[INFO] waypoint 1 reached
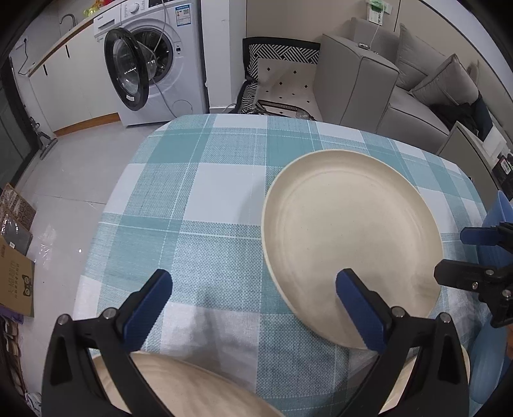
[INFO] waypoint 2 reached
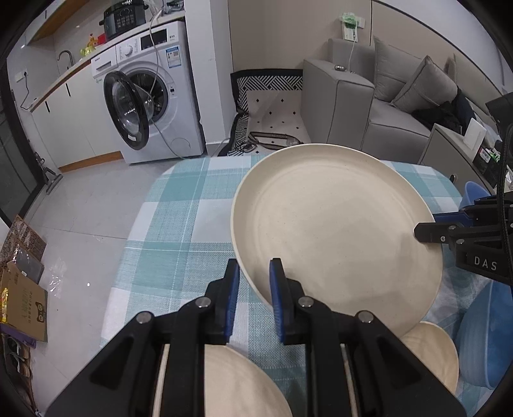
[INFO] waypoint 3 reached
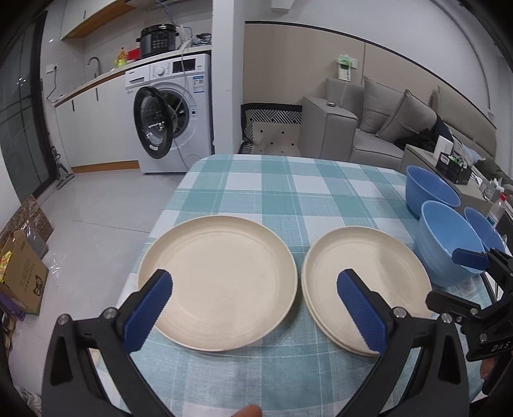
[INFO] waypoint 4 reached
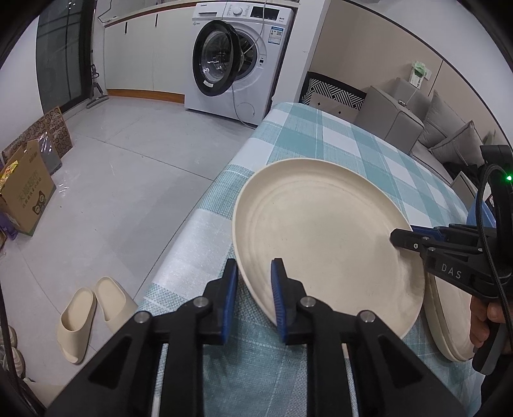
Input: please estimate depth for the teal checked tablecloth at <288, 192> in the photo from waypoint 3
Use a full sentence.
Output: The camera depth at the teal checked tablecloth at <288, 192> in the photo from waypoint 3 is 40.4 cm.
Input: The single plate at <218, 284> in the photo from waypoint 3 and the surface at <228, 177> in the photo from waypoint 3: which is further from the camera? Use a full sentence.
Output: Checking the single plate at <218, 284> in the photo from waypoint 3 against the surface at <228, 177> in the photo from waypoint 3, the farther from the camera turns out to be the surface at <228, 177> in the photo from waypoint 3.
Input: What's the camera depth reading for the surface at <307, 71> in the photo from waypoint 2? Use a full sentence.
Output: The surface at <307, 71> in the photo from waypoint 2 lies at roughly 101.1 cm from the camera.
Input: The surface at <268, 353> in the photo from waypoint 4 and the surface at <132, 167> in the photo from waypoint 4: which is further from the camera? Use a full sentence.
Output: Looking at the surface at <268, 353> in the photo from waypoint 4 and the surface at <132, 167> in the photo from waypoint 4, the one further back is the surface at <132, 167> in the photo from waypoint 4.
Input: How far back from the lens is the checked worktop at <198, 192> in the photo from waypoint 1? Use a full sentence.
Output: Seen from the camera, the checked worktop at <198, 192> in the photo from waypoint 1 lies at a depth of 19.4 cm.
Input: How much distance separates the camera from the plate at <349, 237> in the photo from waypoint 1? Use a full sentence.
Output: In camera coordinates, the plate at <349, 237> in the photo from waypoint 1 has a depth of 17.1 cm.
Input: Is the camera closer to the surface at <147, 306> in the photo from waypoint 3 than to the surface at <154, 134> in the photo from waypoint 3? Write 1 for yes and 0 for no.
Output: 1
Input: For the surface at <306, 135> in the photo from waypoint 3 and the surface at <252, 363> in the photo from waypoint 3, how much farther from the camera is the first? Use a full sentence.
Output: The front-to-back separation from the surface at <252, 363> in the photo from waypoint 3 back to the surface at <306, 135> in the photo from waypoint 3 is 120.0 cm.
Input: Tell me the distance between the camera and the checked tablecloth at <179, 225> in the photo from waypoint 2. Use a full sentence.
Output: Looking through the camera, the checked tablecloth at <179, 225> in the photo from waypoint 2 is about 26.5 cm away.
